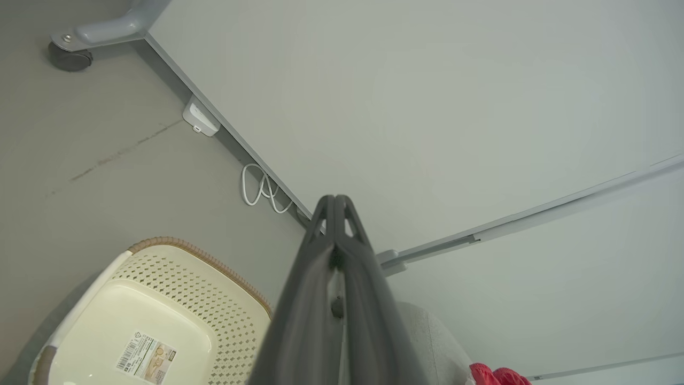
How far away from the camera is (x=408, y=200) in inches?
31.01

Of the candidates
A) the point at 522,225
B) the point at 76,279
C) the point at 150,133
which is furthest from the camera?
the point at 522,225

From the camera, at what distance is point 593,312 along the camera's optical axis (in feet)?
3.178

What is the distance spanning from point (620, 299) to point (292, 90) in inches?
53.60

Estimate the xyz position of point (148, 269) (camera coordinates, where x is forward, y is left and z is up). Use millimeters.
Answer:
(408, 310, -137)

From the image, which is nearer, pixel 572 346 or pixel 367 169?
pixel 367 169

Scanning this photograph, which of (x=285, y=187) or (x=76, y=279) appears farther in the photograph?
(x=285, y=187)

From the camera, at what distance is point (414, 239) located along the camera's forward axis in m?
0.876

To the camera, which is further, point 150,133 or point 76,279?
point 150,133

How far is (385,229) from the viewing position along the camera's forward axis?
0.867m

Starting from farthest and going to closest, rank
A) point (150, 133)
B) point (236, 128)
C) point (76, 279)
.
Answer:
point (236, 128), point (150, 133), point (76, 279)

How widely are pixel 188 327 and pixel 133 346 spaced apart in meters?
0.090

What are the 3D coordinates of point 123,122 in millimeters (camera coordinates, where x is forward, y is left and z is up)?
(537, 462, 131)

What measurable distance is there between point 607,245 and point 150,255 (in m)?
1.197

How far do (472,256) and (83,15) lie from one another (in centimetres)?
125.6

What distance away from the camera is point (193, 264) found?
0.410 meters

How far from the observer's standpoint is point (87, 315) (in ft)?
1.183

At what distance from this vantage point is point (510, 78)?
0.565 m

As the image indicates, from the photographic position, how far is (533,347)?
116.3cm

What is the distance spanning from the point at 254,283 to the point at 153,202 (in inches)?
11.68

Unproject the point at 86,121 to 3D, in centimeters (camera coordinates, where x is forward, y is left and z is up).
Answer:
(47.5, 48.6, 12.0)

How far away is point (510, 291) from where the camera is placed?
96.3cm

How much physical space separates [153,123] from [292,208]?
475mm
